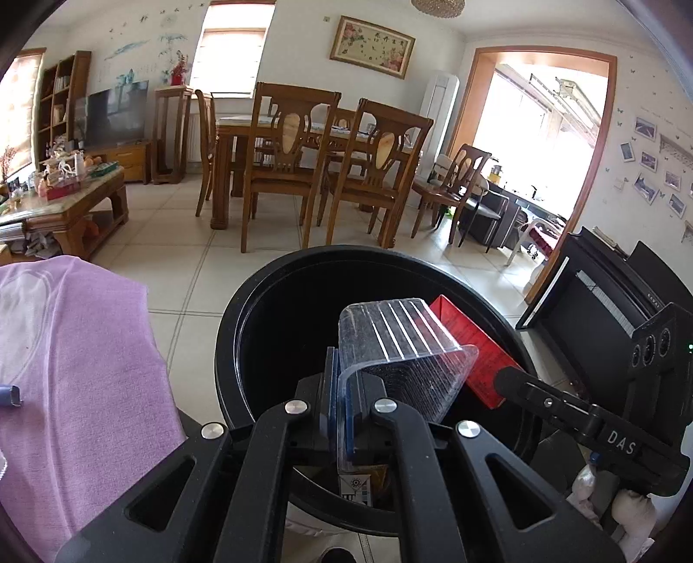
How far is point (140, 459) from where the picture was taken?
Approximately 8.8 centimeters.
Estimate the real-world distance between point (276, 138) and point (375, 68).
Approximately 243.9 centimeters.
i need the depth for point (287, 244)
Depth: 181.0 centimeters.
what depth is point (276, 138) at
127.4 centimeters, roughly.
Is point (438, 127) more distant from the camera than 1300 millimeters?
Yes
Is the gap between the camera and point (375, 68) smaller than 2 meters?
No
